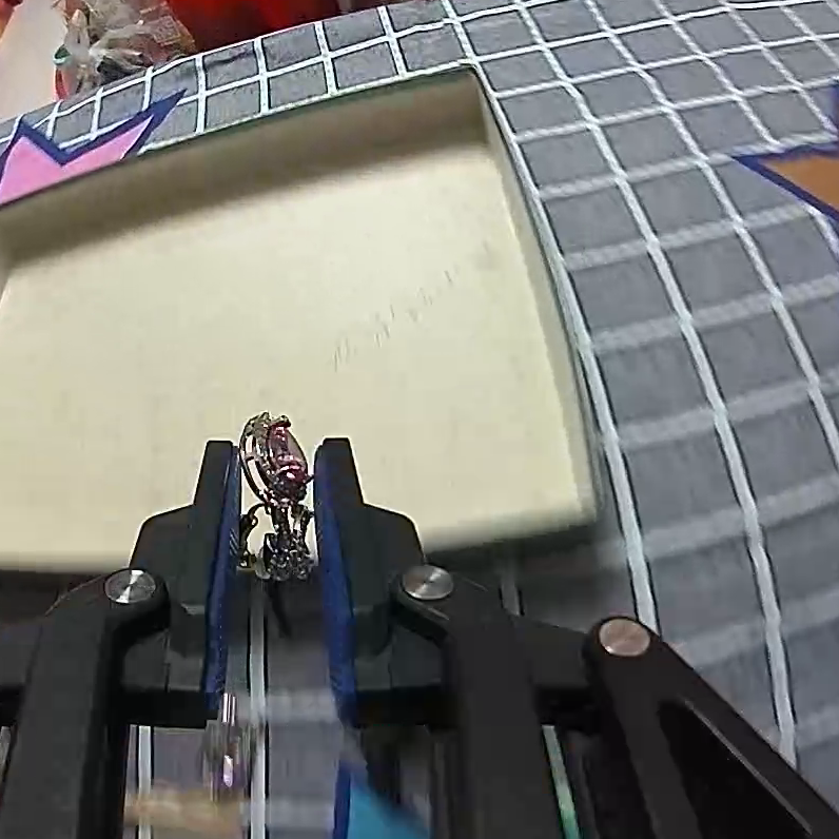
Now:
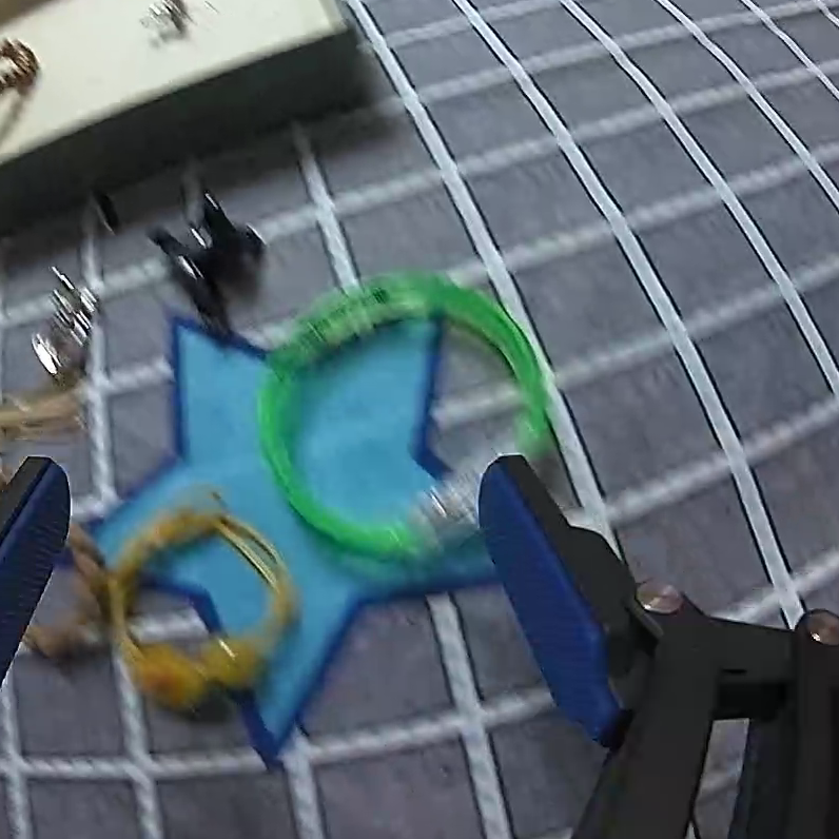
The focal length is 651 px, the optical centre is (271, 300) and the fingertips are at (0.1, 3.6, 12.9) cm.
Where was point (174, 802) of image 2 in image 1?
out of view
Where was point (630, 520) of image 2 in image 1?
out of view
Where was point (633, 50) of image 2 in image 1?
out of view
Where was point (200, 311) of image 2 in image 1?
[373, 768]
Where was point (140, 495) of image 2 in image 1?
out of view
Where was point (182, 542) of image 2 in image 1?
out of view
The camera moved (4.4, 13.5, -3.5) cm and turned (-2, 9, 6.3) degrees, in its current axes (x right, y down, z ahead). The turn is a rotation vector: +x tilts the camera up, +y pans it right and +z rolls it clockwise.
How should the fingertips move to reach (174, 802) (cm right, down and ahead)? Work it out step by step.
Match in image 1: out of view, so can't triangulate
Depth by eye ≈ 13.1 cm
Right of the camera ≈ -2.5 cm
Down from the camera ≈ 13.1 cm
From the fingertips = (right, down, depth) − fingertips = (-2.5, 13.1, 13.1) − (0.1, 3.6, 12.9) = (-2.6, 9.5, 0.2) cm
Between the fingers? no
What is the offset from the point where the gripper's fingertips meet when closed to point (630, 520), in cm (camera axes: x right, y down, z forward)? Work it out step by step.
Match in image 1: out of view, so can't triangulate
Depth by eye ≈ 13.7 cm
Right of the camera ≈ 8.9 cm
Down from the camera ≈ 5.5 cm
From the fingertips = (right, down, depth) − fingertips = (8.9, 5.5, 13.7) − (0.1, 3.6, 12.9) = (8.8, 1.9, 0.8) cm
Between the fingers? no
